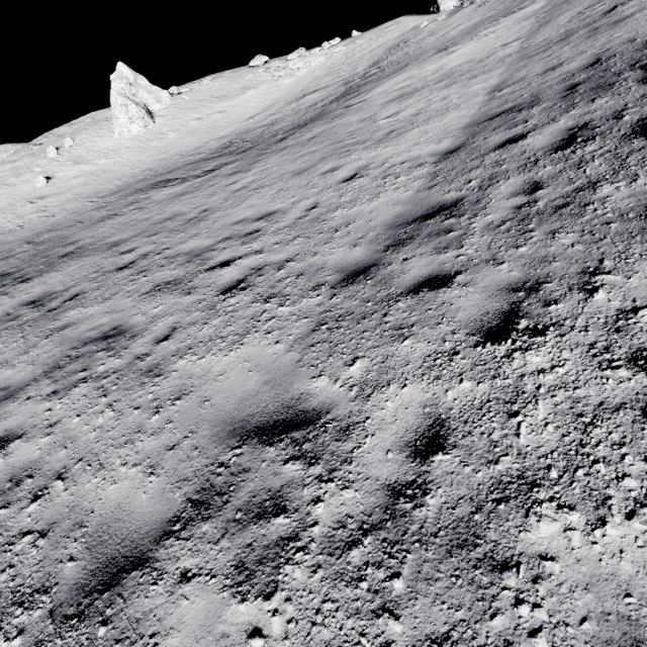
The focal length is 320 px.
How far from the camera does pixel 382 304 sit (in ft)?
13.0

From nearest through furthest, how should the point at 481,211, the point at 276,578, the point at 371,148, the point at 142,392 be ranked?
the point at 276,578 < the point at 142,392 < the point at 481,211 < the point at 371,148

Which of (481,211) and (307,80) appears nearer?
(481,211)

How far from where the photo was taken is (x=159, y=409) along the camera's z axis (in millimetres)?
3805

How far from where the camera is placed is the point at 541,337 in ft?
9.44

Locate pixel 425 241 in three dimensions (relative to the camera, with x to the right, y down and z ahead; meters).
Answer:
(1.49, -1.21, 4.73)

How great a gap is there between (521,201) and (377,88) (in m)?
12.8

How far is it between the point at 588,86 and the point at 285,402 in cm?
839

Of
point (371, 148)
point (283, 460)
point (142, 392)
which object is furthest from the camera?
point (371, 148)

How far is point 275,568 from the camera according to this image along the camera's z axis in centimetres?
227

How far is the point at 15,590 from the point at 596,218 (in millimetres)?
6733

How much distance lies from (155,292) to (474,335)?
5710mm

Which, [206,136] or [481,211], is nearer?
[481,211]

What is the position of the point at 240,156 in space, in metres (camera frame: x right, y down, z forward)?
(-3.62, -7.27, 14.05)

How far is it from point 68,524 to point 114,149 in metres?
24.5

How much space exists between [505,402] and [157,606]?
300 centimetres

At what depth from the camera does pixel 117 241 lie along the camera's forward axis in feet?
32.0

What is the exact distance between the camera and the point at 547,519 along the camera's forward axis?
2.03 m

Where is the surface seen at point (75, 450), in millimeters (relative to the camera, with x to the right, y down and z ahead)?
(-2819, 1441, 3674)

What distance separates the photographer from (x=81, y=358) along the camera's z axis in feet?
17.1

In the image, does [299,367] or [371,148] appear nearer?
[299,367]

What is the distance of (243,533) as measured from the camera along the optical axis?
2512mm

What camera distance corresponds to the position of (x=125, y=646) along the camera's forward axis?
218 centimetres
